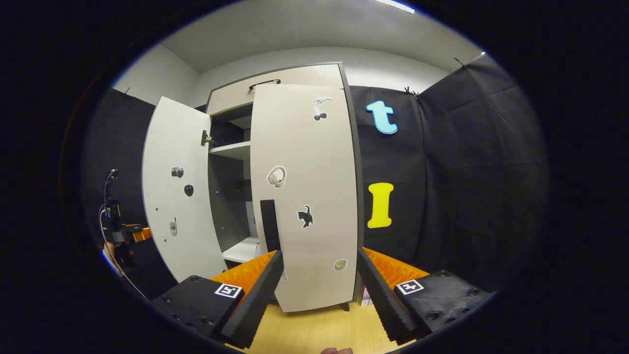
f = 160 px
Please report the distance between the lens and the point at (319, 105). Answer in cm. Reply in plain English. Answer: Along the camera's viewing axis, the point at (319, 105) is 39.8 cm out.
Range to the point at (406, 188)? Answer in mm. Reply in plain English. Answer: The point at (406, 188) has a depth from the camera of 926 mm.
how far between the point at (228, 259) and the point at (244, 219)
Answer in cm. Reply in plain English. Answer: Measured in 3D, the distance from the point at (228, 259) to the point at (244, 219) is 26.9 cm.
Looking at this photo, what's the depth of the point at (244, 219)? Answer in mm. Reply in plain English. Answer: From where the picture was taken, the point at (244, 219) is about 699 mm away.
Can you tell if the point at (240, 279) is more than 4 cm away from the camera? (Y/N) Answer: Y
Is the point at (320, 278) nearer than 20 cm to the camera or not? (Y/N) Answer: N
